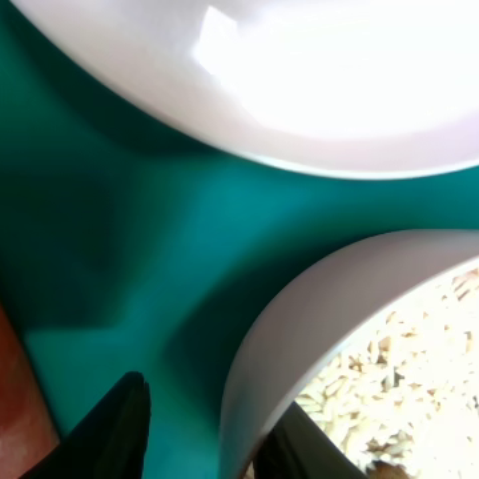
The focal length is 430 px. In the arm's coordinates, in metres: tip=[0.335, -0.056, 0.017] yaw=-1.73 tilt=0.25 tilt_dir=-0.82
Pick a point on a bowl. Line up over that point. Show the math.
Bowl: pixel (342, 88)
Going straight down, the gripper lands at: (185, 347)
Offset right in the image ≈ 0.034 m
Offset up in the image ≈ 0.065 m
Image right, in the arm's axes = (cos(yaw), sin(yaw)) = (cos(-1.73), sin(-1.73)) = (-0.159, -0.987)
Image up, in the arm's axes = (-sin(yaw), cos(yaw)) = (0.987, -0.159)
Move = offset right · image right + offset up · image up = 0.034 · (-0.159, -0.987) + 0.065 · (0.987, -0.159) = (0.059, -0.044) m
Target = tip + move = (0.335, -0.056) + (0.059, -0.044) = (0.394, -0.100) m
Distance to move = √(0.059² + (-0.044)²) = 0.074 m
Lined up before moving (within 0.02 m)? 0.074 ≥ 0.02, so no
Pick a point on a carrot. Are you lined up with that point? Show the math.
Carrot: pixel (0, 430)
Going straight down, the gripper lands at: (185, 347)
Offset right in the image ≈ -0.041 m
Offset up in the image ≈ -0.007 m
Image right, in the arm's axes = (cos(yaw), sin(yaw)) = (cos(-1.73), sin(-1.73)) = (-0.159, -0.987)
Image up, in the arm's axes = (-sin(yaw), cos(yaw)) = (0.987, -0.159)
Move = offset right · image right + offset up · image up = -0.041 · (-0.159, -0.987) + (-0.007) · (0.987, -0.159) = (0.000, 0.042) m
Target = tip + move = (0.335, -0.056) + (0.000, 0.042) = (0.335, -0.014) m
Distance to move = √(0.000² + 0.042²) = 0.042 m
Lined up (within 0.02 m)? 0.042 ≥ 0.02, so no
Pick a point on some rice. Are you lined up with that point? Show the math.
Rice: pixel (399, 393)
Going straight down, the gripper lands at: (185, 347)
Offset right in the image ≈ 0.054 m
Offset up in the image ≈ -0.008 m
Image right, in the arm's axes = (cos(yaw), sin(yaw)) = (cos(-1.73), sin(-1.73)) = (-0.159, -0.987)
Image up, in the arm's axes = (-sin(yaw), cos(yaw)) = (0.987, -0.159)
Move = offset right · image right + offset up · image up = 0.054 · (-0.159, -0.987) + (-0.008) · (0.987, -0.159) = (-0.016, -0.052) m
Target = tip + move = (0.335, -0.056) + (-0.016, -0.052) = (0.319, -0.108) m
Distance to move = √((-0.016)² + (-0.052)²) = 0.054 m
Lined up (within 0.02 m)? 0.054 ≥ 0.02, so no
